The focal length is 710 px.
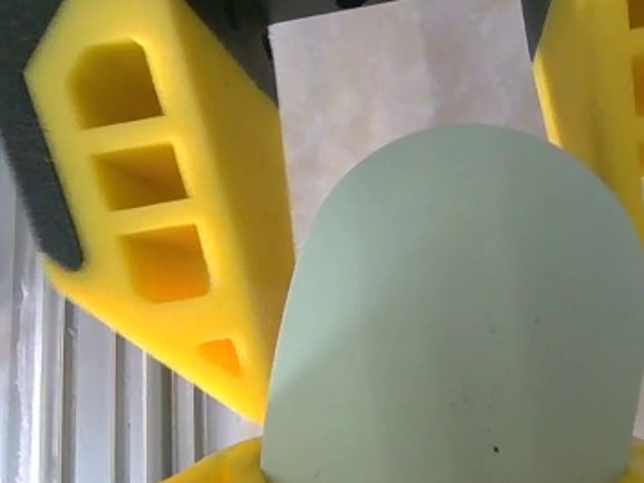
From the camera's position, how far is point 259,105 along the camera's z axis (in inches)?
4.57

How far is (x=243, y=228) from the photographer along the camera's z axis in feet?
0.311

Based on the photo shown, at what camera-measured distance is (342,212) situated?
7.9 cm

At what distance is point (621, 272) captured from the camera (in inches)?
2.88

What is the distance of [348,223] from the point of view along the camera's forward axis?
7.9 cm

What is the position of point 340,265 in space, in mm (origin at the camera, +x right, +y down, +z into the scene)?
(2, 3, 78)

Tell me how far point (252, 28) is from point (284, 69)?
8.34 inches

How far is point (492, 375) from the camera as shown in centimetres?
7.4

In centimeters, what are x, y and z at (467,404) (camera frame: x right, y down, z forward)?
(1.5, 1.7, 7.4)

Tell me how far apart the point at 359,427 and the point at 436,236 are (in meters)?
0.022

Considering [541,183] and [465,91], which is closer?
[541,183]

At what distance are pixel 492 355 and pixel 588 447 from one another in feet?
0.046

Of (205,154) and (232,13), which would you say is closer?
(205,154)

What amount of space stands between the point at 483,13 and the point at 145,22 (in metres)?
0.241

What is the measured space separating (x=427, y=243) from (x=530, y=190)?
1.3cm

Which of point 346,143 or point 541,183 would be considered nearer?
point 541,183

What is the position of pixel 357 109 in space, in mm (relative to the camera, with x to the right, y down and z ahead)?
(16, -59, 314)

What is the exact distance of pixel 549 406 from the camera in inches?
2.88

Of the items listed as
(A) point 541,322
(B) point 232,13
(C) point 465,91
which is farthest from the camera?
(C) point 465,91

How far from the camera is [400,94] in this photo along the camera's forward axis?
0.307 meters

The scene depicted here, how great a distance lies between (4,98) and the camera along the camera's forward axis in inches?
3.53

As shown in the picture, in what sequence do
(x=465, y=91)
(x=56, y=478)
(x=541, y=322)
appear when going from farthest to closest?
(x=56, y=478), (x=465, y=91), (x=541, y=322)
